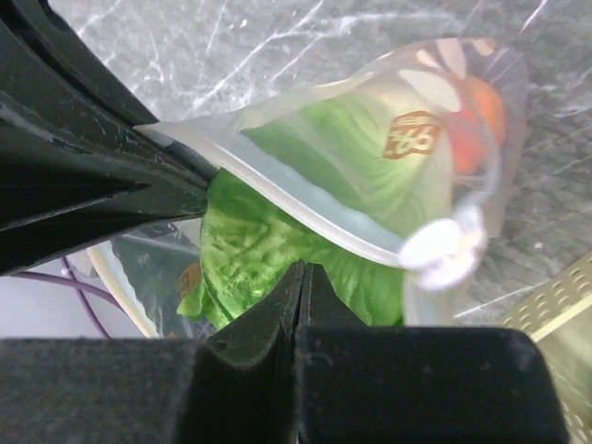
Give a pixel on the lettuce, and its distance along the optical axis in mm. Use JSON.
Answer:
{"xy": [247, 240], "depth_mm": 142}

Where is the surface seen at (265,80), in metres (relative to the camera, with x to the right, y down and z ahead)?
(-0.027, -0.127, 0.364)

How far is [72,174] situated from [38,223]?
0.078ft

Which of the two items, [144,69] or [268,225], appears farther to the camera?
[144,69]

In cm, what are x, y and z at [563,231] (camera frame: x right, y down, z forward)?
(20.0, 0.7, 28.8)

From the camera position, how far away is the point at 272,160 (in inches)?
4.54

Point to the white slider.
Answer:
(444, 248)

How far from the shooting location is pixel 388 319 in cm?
14.8

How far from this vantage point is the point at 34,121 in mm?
81

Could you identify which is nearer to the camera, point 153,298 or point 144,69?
point 153,298

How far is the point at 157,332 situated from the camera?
0.183 metres

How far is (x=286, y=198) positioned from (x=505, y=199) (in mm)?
253

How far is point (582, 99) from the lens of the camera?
0.872 feet

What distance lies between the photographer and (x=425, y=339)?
33 mm

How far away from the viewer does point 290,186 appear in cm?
11.0

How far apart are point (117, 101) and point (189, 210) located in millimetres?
48

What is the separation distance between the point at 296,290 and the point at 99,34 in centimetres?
43.8

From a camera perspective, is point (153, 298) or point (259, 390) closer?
point (259, 390)

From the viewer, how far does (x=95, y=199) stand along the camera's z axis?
0.395ft
